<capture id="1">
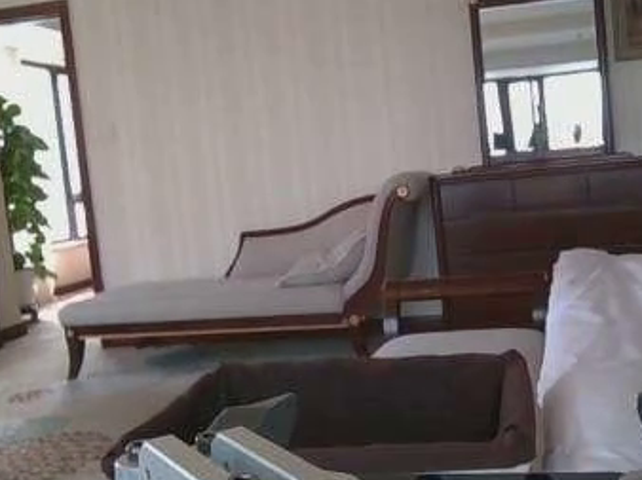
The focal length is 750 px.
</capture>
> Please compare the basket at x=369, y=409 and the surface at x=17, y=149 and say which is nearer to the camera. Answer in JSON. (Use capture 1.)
{"result": "basket at x=369, y=409"}
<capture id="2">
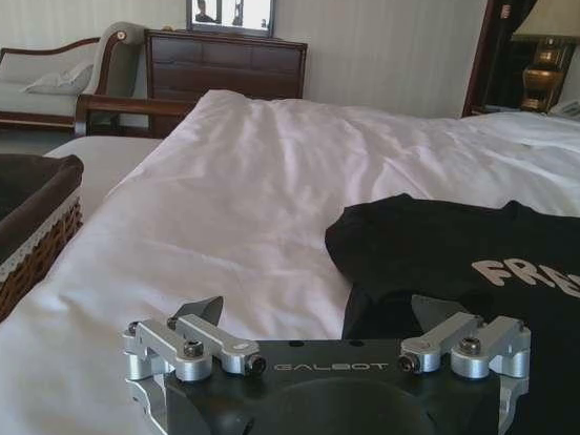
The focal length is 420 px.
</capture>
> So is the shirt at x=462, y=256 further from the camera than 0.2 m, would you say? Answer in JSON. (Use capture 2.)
{"result": true}
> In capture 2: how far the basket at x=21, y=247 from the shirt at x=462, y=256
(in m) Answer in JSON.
{"result_m": 0.44}
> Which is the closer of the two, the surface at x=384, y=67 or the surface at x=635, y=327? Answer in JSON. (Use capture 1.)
{"result": "surface at x=635, y=327"}
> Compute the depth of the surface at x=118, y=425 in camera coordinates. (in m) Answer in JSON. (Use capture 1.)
{"result_m": 3.04}
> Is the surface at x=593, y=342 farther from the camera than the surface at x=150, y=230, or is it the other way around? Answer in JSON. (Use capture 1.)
{"result": "surface at x=150, y=230"}
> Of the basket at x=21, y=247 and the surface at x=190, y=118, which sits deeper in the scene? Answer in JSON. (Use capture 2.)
{"result": "surface at x=190, y=118"}
